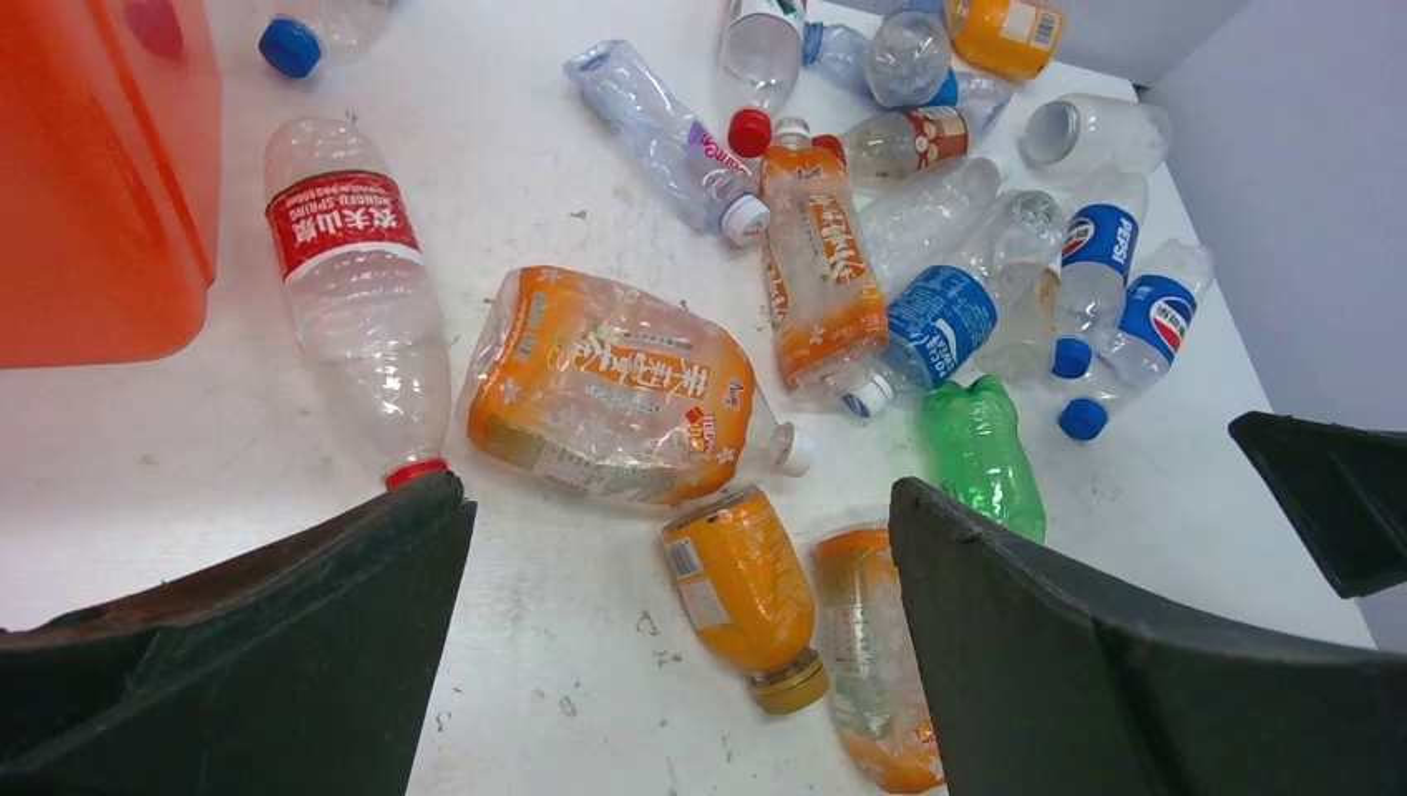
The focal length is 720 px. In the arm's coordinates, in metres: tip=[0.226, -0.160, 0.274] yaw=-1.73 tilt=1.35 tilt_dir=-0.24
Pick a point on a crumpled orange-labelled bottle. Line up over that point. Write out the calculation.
Crumpled orange-labelled bottle: pixel (606, 390)
Spot straight below the gripper: (512, 641)
Offset right in the picture ≈ 0.025 m
Offset up in the picture ≈ 0.120 m
Picture right, in the arm's axes = (cos(yaw), sin(yaw)) = (cos(-1.73), sin(-1.73)) = (-0.159, -0.987)
Picture up, in the arm's axes = (-sin(yaw), cos(yaw)) = (0.987, -0.159)
Move = offset right × picture right + offset up × picture up = 0.025 × (-0.159, -0.987) + 0.120 × (0.987, -0.159) = (0.114, -0.044) m
New position = tip + move = (0.226, -0.160) + (0.114, -0.044) = (0.340, -0.204) m
Length of the move = √(0.114² + (-0.044)²) = 0.122 m
Lined up to begin with (within 0.02 m)? 0.122 ≥ 0.02, so no
